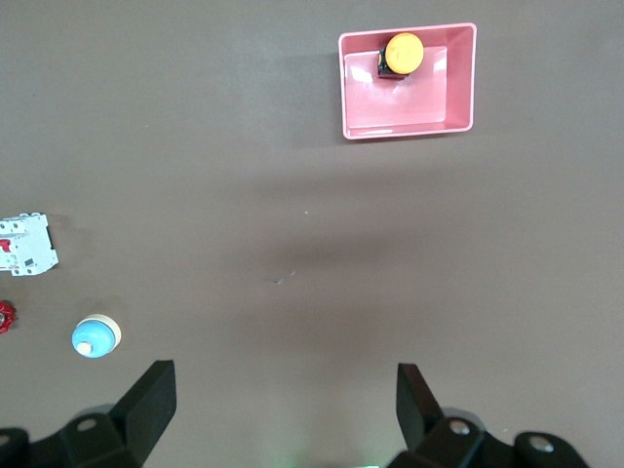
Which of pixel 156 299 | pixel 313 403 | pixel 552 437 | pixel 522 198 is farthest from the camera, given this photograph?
pixel 313 403

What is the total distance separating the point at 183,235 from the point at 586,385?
66.7 centimetres

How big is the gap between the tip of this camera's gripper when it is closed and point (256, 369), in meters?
0.464

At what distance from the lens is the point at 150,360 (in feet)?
1.945

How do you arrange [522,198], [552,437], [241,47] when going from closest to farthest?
[552,437], [241,47], [522,198]

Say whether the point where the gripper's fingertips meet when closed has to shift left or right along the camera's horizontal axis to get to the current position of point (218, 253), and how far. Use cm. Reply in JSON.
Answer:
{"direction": "left", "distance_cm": 12.6}

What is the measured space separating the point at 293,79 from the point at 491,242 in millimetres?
349

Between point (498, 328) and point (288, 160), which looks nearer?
point (288, 160)

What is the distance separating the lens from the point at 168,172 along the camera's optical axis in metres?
0.506

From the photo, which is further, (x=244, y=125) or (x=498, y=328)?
(x=498, y=328)

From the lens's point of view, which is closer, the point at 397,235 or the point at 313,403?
the point at 397,235

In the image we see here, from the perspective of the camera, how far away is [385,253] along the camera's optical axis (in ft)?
1.759

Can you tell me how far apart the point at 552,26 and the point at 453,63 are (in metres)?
0.130

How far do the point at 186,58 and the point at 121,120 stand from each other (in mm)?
119

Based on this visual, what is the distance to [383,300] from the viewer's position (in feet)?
1.829

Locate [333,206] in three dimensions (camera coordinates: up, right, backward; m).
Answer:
(0.040, 0.027, -0.518)

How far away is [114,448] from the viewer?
9.8cm

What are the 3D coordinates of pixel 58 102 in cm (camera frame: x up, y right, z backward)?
(17.1, -33.1, -48.1)

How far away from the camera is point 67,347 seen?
1.930ft

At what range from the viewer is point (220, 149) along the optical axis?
0.497 m

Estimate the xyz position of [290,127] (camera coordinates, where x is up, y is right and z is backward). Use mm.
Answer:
(140, -32, -488)

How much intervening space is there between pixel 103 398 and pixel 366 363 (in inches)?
17.10

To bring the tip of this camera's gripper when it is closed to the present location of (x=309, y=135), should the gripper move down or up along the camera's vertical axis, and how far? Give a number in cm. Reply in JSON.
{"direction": "up", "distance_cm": 19.0}

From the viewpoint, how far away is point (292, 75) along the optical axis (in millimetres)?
470

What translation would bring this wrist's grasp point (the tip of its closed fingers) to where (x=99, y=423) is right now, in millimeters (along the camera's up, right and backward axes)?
(5, -51, 56)

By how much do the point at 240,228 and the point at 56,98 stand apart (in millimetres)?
287

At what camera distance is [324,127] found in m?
0.488
